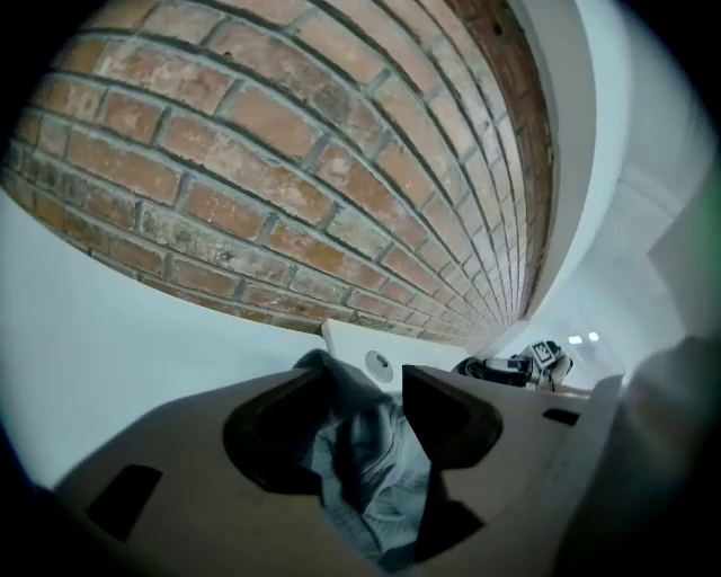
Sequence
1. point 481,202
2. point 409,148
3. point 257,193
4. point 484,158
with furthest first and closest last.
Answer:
point 481,202 → point 484,158 → point 409,148 → point 257,193

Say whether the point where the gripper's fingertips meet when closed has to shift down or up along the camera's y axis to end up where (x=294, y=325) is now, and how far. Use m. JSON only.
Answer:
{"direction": "down", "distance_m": 0.030}

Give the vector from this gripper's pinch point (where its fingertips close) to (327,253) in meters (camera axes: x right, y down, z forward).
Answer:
(-0.067, -0.107, 0.153)

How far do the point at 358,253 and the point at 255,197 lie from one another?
175 mm

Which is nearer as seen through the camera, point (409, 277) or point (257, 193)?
point (257, 193)

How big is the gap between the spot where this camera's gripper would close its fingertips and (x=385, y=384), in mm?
189

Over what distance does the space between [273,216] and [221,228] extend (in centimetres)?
7.2

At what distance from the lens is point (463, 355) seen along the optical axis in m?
0.682

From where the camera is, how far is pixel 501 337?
2.149 meters

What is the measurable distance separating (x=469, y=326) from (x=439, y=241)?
0.780 metres

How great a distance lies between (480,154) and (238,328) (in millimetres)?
470

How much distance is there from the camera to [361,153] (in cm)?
18.2

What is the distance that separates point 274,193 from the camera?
0.178 m

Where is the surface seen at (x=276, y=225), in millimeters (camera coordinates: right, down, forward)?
(-118, -81, 206)

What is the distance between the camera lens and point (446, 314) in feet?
2.034

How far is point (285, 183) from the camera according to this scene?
0.176 metres

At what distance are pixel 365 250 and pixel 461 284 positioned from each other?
1.246ft

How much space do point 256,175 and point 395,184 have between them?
186 mm

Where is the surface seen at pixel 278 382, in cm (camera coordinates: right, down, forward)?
(-3.9, 4.4, 6.6)

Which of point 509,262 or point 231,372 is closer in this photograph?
point 231,372

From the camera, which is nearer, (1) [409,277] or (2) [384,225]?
(2) [384,225]

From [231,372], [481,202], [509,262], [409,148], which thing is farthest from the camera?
[509,262]

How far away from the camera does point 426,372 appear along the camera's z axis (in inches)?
3.11

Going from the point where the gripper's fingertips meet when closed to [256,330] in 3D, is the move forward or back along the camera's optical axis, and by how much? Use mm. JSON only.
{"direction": "forward", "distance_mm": 87}

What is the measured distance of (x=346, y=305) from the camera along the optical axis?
1.198 feet

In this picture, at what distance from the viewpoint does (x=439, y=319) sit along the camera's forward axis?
620 millimetres

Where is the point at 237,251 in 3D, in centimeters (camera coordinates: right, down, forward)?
(-17.9, -4.9, 20.4)
